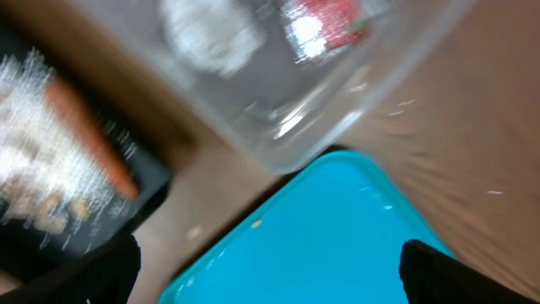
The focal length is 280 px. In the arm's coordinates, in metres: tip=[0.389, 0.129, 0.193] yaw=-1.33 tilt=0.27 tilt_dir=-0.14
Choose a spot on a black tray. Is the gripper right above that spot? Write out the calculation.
Black tray: at (150, 173)
Going straight down, the gripper lands at: (251, 147)
Error right in the picture: about -0.103 m
Error up in the picture: about -0.027 m
Picture right, in the arm's axes = (cos(yaw), sin(yaw)) = (cos(-1.33), sin(-1.33)) = (0.238, -0.971)
Picture up, in the arm's axes = (-sin(yaw), cos(yaw)) = (0.971, 0.238)
Move = error right * picture right + error up * picture up = -0.103 * (0.238, -0.971) + (-0.027) * (0.971, 0.238) = (-0.051, 0.094) m
Goal = tip + move = (0.389, 0.129) + (-0.051, 0.094) = (0.338, 0.223) m
Length of the move = sqrt((-0.051)^2 + 0.094^2) = 0.107 m
Lined up (within 0.02 m)? 0.107 >= 0.02, so no
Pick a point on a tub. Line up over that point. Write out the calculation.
Tub: at (278, 127)
Going straight down, the gripper lands at: (251, 147)
Error right in the picture: about 0.028 m
Error up in the picture: about 0.022 m
Picture right, in the arm's axes = (cos(yaw), sin(yaw)) = (cos(-1.33), sin(-1.33)) = (0.238, -0.971)
Picture up, in the arm's axes = (-sin(yaw), cos(yaw)) = (0.971, 0.238)
Move = error right * picture right + error up * picture up = 0.028 * (0.238, -0.971) + 0.022 * (0.971, 0.238) = (0.028, -0.022) m
Goal = tip + move = (0.389, 0.129) + (0.028, -0.022) = (0.417, 0.107) m
Length of the move = sqrt(0.028^2 + (-0.022)^2) = 0.036 m
Already lined up (within 0.02 m)? 0.036 >= 0.02, so no
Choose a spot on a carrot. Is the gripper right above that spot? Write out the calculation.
Carrot: at (89, 143)
Going straight down, the gripper lands at: (251, 147)
Error right in the picture: about -0.148 m
Error up in the picture: about 0.009 m
Picture right, in the arm's axes = (cos(yaw), sin(yaw)) = (cos(-1.33), sin(-1.33)) = (0.238, -0.971)
Picture up, in the arm's axes = (-sin(yaw), cos(yaw)) = (0.971, 0.238)
Move = error right * picture right + error up * picture up = -0.148 * (0.238, -0.971) + 0.009 * (0.971, 0.238) = (-0.026, 0.146) m
Goal = tip + move = (0.389, 0.129) + (-0.026, 0.146) = (0.363, 0.275) m
Length of the move = sqrt((-0.026)^2 + 0.146^2) = 0.148 m
Lined up (within 0.02 m)? 0.148 >= 0.02, so no
